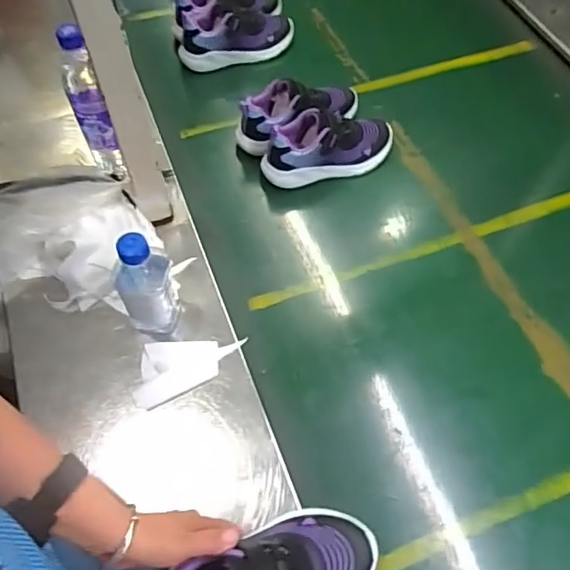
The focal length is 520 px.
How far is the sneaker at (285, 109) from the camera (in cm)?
83.8
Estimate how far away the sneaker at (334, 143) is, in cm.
82.0
